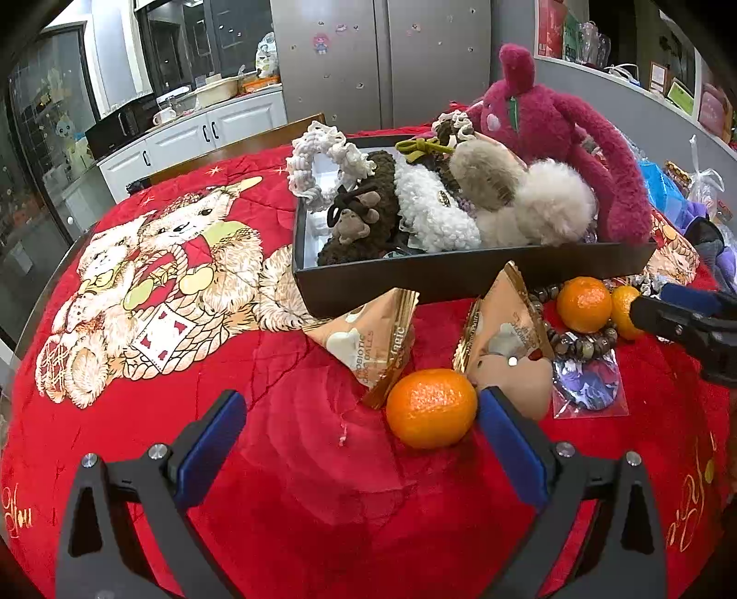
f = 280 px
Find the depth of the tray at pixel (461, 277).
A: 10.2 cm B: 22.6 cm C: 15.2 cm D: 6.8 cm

C

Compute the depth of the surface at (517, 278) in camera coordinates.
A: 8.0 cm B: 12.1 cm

B

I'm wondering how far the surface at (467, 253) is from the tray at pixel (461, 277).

1.8 cm

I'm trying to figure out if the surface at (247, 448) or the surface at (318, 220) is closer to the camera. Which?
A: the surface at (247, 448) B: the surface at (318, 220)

A

